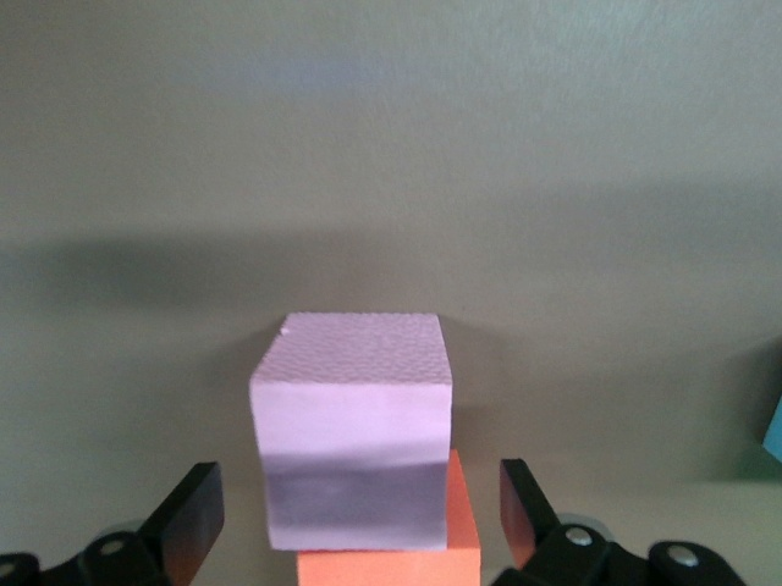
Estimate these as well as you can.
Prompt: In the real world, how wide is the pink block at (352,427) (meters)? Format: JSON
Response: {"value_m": 0.058}

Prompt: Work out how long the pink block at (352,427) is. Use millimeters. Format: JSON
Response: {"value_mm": 82}

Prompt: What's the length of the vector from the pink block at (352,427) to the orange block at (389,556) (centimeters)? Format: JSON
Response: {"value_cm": 5.0}

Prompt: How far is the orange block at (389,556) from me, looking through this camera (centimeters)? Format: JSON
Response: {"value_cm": 15.4}

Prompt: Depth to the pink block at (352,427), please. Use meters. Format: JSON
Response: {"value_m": 0.138}

